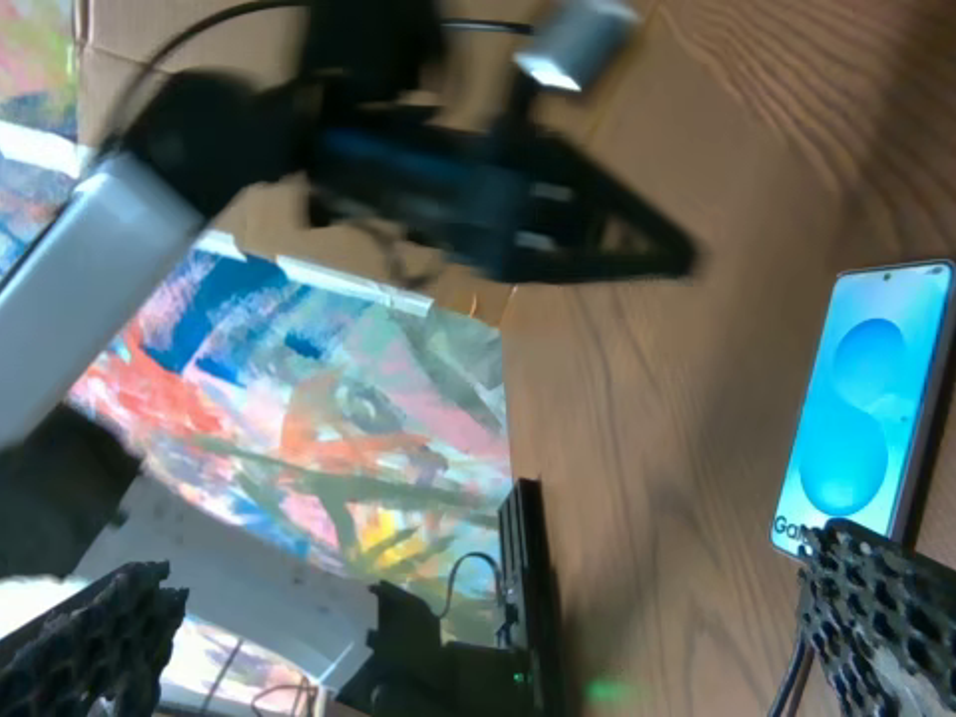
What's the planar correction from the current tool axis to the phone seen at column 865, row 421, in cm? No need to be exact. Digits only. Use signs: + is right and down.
[18, 7]
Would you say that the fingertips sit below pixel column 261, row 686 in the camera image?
no
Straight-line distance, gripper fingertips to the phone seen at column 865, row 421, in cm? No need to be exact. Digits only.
26
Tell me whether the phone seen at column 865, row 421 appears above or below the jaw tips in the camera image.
above
